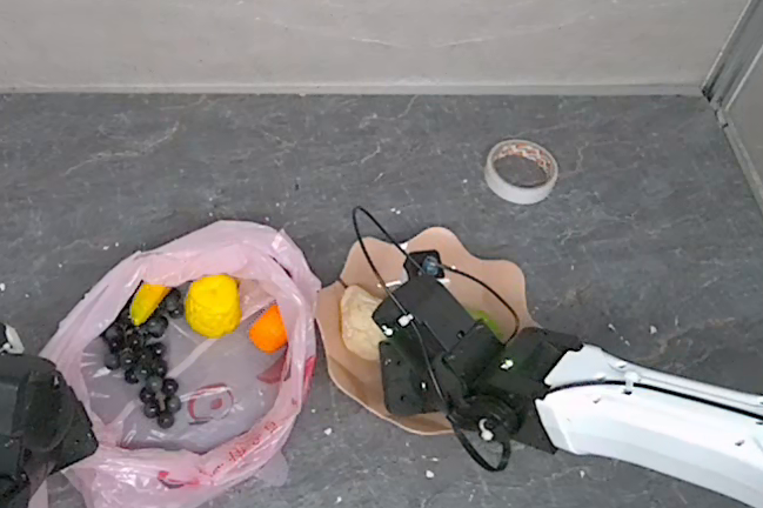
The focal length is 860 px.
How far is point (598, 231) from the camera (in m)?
1.082
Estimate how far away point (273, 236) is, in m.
0.912
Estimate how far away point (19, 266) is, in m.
1.048
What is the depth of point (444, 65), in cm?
122.6
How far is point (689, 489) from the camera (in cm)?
88.1
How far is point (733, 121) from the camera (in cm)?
126.8
